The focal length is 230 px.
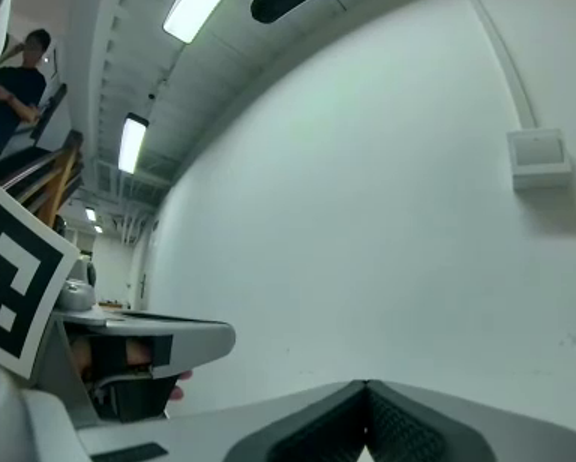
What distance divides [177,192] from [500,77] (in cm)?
255.0

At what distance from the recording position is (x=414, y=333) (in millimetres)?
291

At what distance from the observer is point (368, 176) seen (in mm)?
470

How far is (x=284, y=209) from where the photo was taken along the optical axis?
0.688 m

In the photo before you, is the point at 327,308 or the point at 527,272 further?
the point at 327,308

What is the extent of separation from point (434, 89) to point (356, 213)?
339 mm

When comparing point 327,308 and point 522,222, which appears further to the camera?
point 327,308

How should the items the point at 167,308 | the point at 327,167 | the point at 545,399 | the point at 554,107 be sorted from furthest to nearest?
1. the point at 167,308
2. the point at 327,167
3. the point at 554,107
4. the point at 545,399

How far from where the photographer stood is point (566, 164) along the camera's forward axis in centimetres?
14.7

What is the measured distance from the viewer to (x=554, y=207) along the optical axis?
17.4 centimetres

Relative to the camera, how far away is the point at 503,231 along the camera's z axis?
228mm

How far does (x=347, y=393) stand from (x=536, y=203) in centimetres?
36.0

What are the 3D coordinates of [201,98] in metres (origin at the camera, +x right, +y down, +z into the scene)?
(-0.778, -1.115, 1.899)

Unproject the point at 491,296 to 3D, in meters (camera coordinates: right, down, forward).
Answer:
(0.272, 0.085, 0.217)

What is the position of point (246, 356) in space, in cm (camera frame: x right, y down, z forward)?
(-14.3, 36.9, 64.8)

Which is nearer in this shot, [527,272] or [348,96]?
[527,272]

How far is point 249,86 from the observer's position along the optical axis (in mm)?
1627

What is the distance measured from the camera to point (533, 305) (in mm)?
168

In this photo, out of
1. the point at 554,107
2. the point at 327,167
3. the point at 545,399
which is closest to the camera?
the point at 545,399

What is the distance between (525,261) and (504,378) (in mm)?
169

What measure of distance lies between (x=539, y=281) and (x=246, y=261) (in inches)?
30.11

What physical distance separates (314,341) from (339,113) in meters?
0.620

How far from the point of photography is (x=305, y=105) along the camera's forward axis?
0.820 meters
